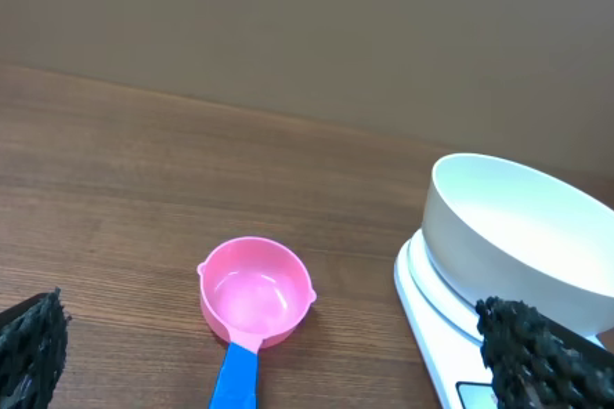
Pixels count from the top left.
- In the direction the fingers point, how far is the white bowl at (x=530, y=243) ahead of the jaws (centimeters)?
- Something like 25.2 centimeters.
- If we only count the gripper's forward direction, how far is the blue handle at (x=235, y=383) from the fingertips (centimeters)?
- 9.3 centimeters ahead.
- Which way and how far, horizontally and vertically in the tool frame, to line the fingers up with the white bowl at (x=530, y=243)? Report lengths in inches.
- The alignment correction needed for the white bowl at (x=530, y=243) in the tool frame is 8.6 inches to the right and 6.6 inches down.
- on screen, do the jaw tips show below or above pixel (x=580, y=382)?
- In the photo, the jaw tips are above pixel (x=580, y=382).
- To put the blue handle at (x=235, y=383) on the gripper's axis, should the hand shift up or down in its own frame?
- In the gripper frame, the vertical direction toward the blue handle at (x=235, y=383) is down.
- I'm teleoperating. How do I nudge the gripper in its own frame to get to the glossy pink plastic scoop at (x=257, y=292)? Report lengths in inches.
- Using the gripper's own axes, the move from the fingertips to the glossy pink plastic scoop at (x=257, y=292) is 0.7 inches to the left, 6.0 inches down and 6.9 inches forward.
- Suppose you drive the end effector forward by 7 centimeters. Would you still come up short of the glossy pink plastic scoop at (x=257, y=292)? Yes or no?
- yes
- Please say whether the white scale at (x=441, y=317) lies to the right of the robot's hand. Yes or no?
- yes
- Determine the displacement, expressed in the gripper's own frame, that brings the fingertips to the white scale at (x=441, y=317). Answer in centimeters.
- In the end effector's own frame, reaching the white scale at (x=441, y=317) takes a move of 11.3 centimeters to the right, 16.9 centimeters down and 16.8 centimeters forward.
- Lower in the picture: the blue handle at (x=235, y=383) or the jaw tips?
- In the picture, the blue handle at (x=235, y=383) appears lower than the jaw tips.
